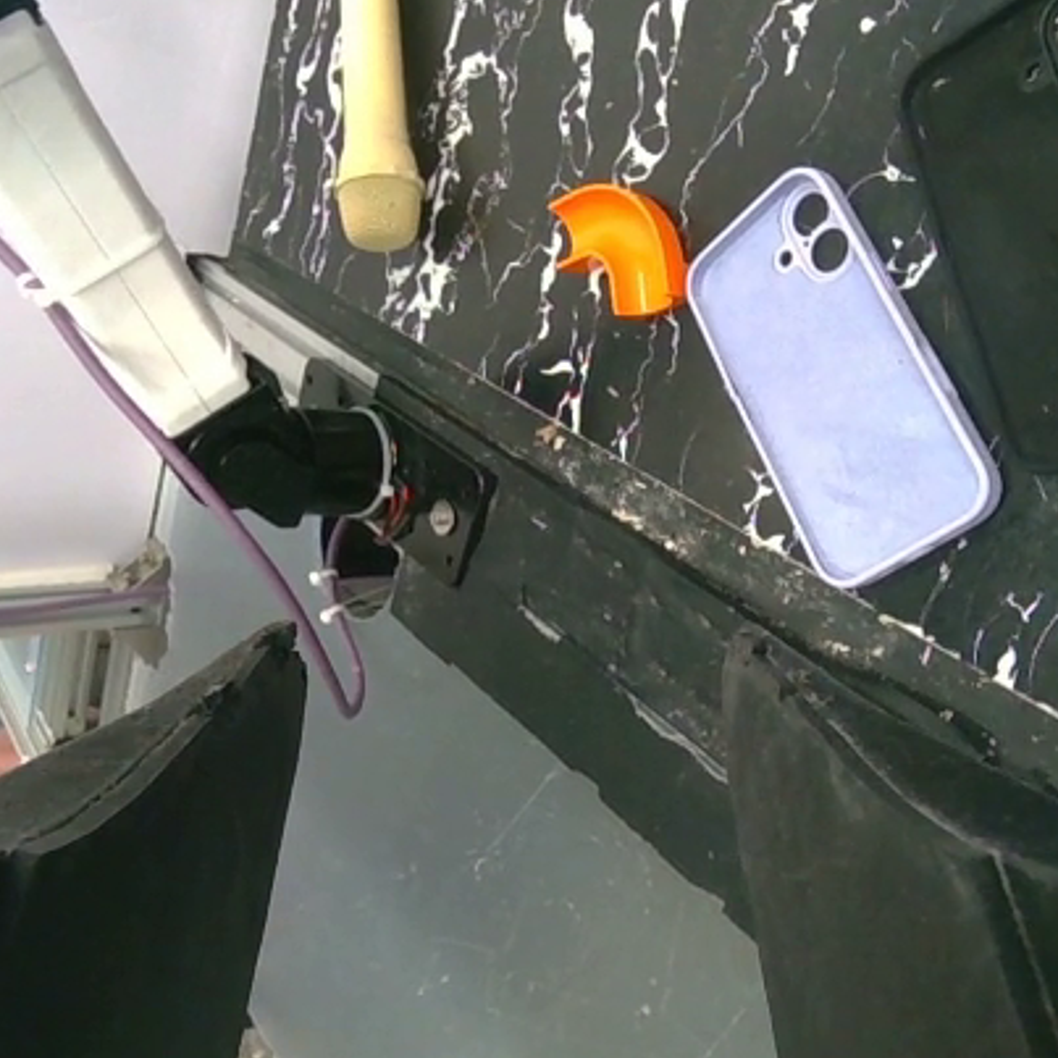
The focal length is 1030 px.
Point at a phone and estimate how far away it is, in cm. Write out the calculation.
Pixel: (878, 463)
Edge pixels: (745, 424), (918, 330)
Apparent size = √((918 − 745)² + (424 − 330)²) = 197 px
Physical size ≈ 7.8 cm
Depth = focal length × physical size / apparent size = 1030 × 7.8 / 197 = 40.8 cm
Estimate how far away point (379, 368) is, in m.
0.639
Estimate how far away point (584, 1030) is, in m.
0.503
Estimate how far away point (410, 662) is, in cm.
60.5
